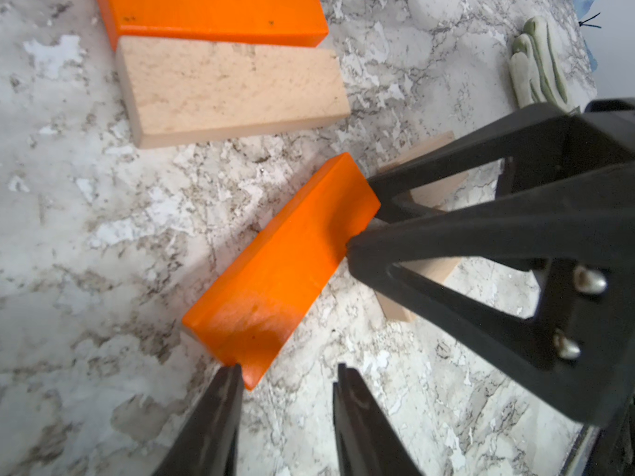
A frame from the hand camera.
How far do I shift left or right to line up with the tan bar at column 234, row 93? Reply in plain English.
Seen from the wrist camera, the tan bar at column 234, row 93 is offset from the fingertips by 1.7 cm to the left.
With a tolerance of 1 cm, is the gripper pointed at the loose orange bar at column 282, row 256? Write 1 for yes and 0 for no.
0
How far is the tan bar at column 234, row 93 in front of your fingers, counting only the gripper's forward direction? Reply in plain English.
The axial distance from the jaws to the tan bar at column 234, row 93 is 5.2 cm.
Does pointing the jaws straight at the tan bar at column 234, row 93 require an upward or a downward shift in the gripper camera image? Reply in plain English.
Going by the hand-eye camera, the hand must shift toward the tan bar at column 234, row 93 up.
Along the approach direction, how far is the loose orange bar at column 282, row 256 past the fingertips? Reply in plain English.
The remaining forward travel before the fingers are even with the loose orange bar at column 282, row 256 is 2.5 cm.
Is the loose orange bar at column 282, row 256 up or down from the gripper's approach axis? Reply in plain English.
To aim directly at the loose orange bar at column 282, row 256, the end effector must shift, in its own frame, up.
